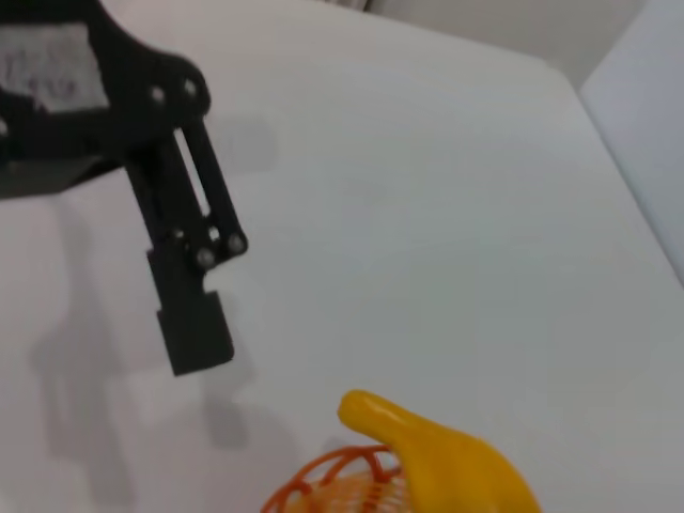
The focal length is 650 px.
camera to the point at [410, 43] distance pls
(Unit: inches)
roughly 21.4 in
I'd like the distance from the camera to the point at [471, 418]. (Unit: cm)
roughly 32.6 cm
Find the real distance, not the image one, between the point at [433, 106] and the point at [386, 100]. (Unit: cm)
roughly 4.1 cm
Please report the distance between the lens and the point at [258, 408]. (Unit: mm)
roughly 288 mm
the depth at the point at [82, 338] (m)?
roughly 0.281 m
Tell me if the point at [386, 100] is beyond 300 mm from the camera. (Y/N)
Y
